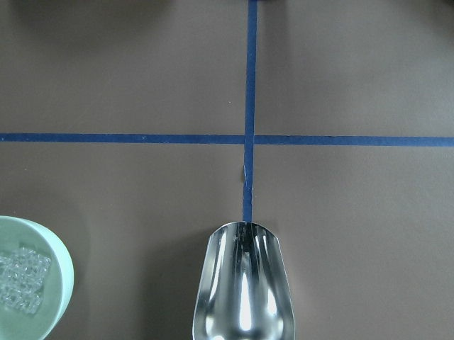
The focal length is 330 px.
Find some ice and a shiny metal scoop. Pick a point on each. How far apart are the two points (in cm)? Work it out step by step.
Ice: pixel (24, 269), depth ≈ 36.6 cm
Shiny metal scoop: pixel (243, 304), depth ≈ 32.6 cm
Difference in the image plane ≈ 24.5 cm
Depth difference = 36.6 - 32.6 = 4.0 cm
Total distance = √(difference in the image plane² + depth difference²) = √(24.5² + 4.0²) = 24.8 cm
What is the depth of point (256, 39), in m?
0.365
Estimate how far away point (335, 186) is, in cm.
35.1
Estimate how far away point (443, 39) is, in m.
0.348
